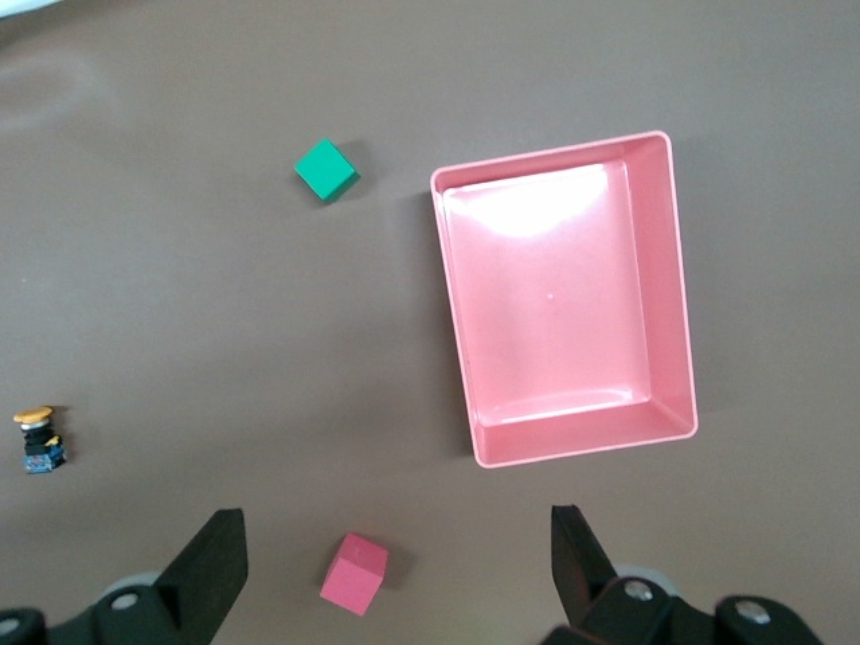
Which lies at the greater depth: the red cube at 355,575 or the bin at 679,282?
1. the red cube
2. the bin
1

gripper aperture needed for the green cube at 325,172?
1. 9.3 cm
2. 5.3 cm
2

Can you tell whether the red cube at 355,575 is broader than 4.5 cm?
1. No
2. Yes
2

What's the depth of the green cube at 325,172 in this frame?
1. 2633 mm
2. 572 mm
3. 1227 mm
2

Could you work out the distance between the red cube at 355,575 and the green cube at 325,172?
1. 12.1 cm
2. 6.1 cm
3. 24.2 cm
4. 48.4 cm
4

